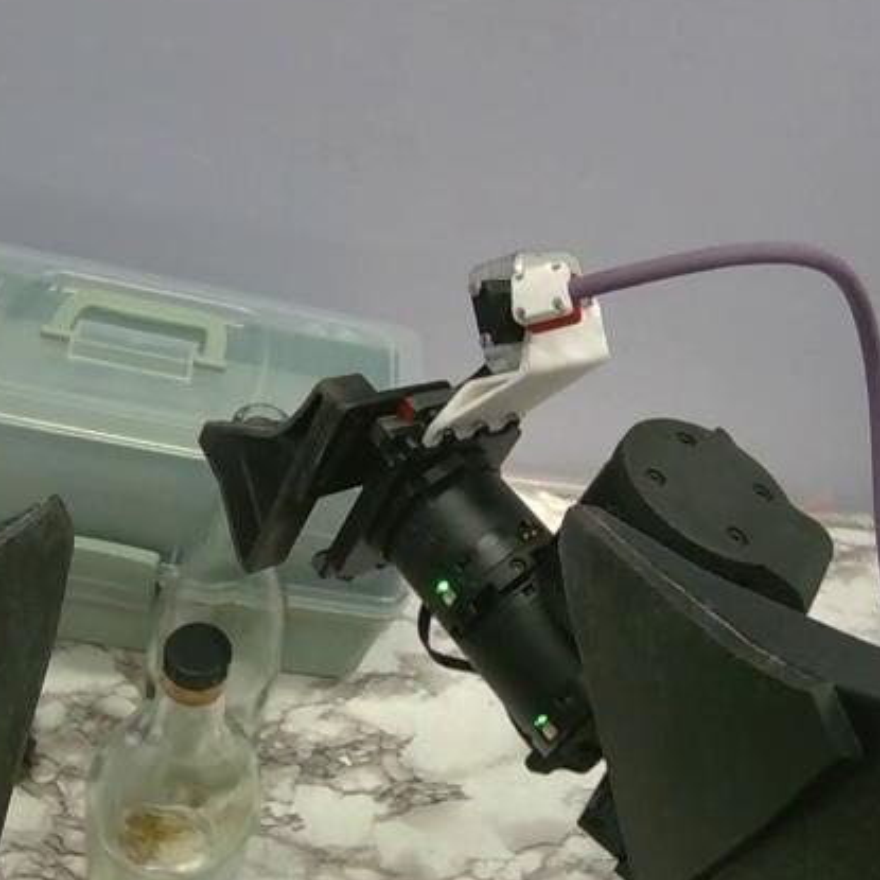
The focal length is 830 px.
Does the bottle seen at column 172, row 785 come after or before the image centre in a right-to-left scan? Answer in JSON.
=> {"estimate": "after"}
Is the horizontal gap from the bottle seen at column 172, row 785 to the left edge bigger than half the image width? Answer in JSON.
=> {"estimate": "no"}
